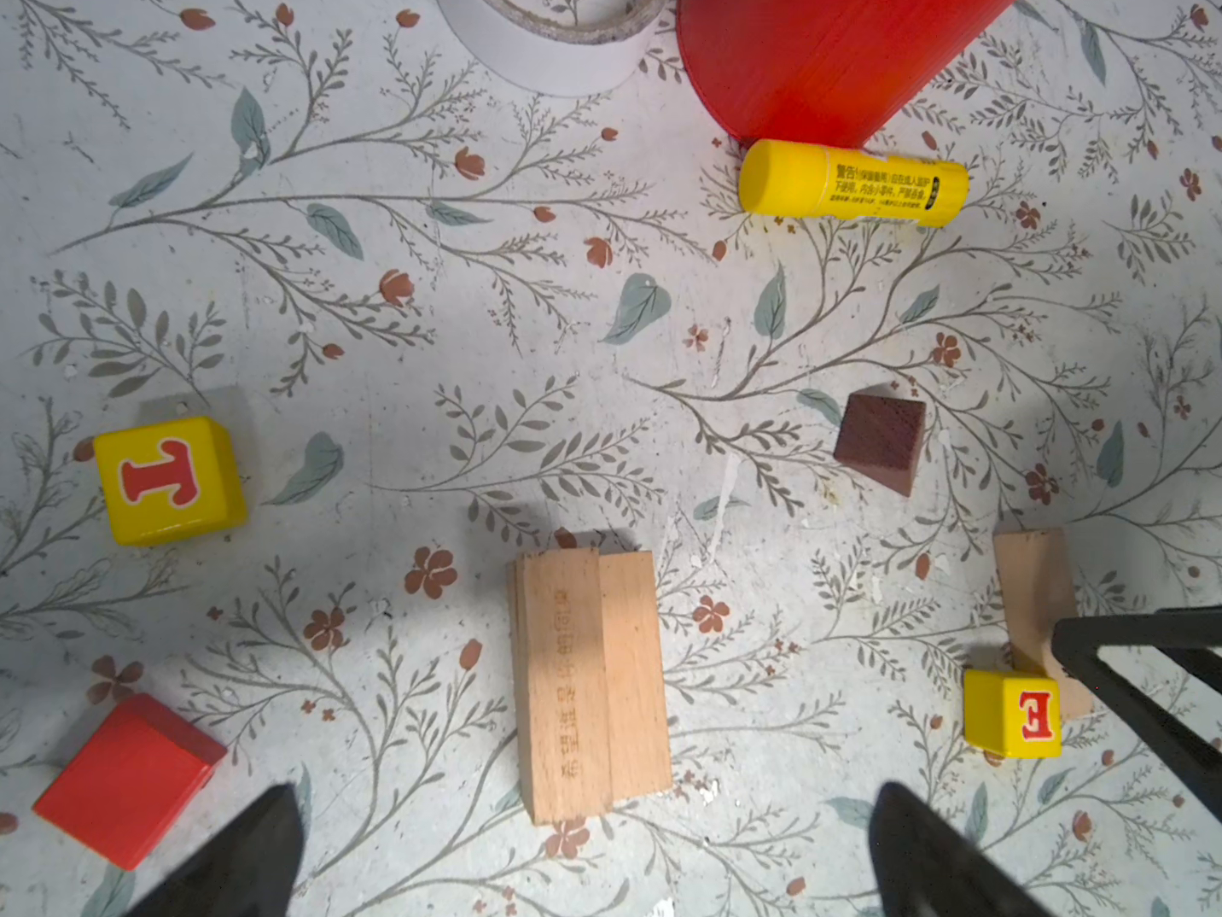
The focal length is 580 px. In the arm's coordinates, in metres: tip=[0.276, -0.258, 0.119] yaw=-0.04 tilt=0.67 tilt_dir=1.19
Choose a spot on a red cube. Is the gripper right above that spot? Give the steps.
Red cube: at (125, 785)
Spot straight below the gripper: (499, 700)
Error right in the image ≈ -0.103 m
Error up in the image ≈ -0.013 m
Image right, in the arm's axes = (cos(yaw), sin(yaw)) = (cos(-0.04), sin(-0.04)) = (0.999, -0.040)
Image up, in the arm's axes = (-sin(yaw), cos(yaw)) = (0.040, 0.999)
Move = error right * image right + error up * image up = -0.103 * (0.999, -0.040) + (-0.013) * (0.040, 0.999) = (-0.103, -0.009) m
Goal = tip + move = (0.276, -0.258) + (-0.103, -0.009) = (0.173, -0.267) m
Length of the move = sqrt((-0.103)^2 + (-0.009)^2) = 0.103 m
Lined up (within 0.02 m)? 0.103 >= 0.02, so no
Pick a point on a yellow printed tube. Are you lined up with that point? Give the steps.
Yellow printed tube: at (797, 181)
Spot straight below the gripper: (499, 700)
Error right in the image ≈ 0.108 m
Error up in the image ≈ 0.180 m
Image right, in the arm's axes = (cos(yaw), sin(yaw)) = (cos(-0.04), sin(-0.04)) = (0.999, -0.040)
Image up, in the arm's axes = (-sin(yaw), cos(yaw)) = (0.040, 0.999)
Move = error right * image right + error up * image up = 0.108 * (0.999, -0.040) + 0.180 * (0.040, 0.999) = (0.115, 0.175) m
Goal = tip + move = (0.276, -0.258) + (0.115, 0.175) = (0.391, -0.083) m
Length of the move = sqrt(0.115^2 + 0.175^2) = 0.209 m
Lined up (within 0.02 m)? 0.209 >= 0.02, so no
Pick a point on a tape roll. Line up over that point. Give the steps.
Tape roll: at (546, 56)
Spot straight below the gripper: (499, 700)
Error right in the image ≈ 0.010 m
Error up in the image ≈ 0.213 m
Image right, in the arm's axes = (cos(yaw), sin(yaw)) = (cos(-0.04), sin(-0.04)) = (0.999, -0.040)
Image up, in the arm's axes = (-sin(yaw), cos(yaw)) = (0.040, 0.999)
Move = error right * image right + error up * image up = 0.010 * (0.999, -0.040) + 0.213 * (0.040, 0.999) = (0.019, 0.212) m
Goal = tip + move = (0.276, -0.258) + (0.019, 0.212) = (0.295, -0.046) m
Length of the move = sqrt(0.019^2 + 0.212^2) = 0.213 m
Lined up to begin with (within 0.02 m)? 0.213 >= 0.02, so no
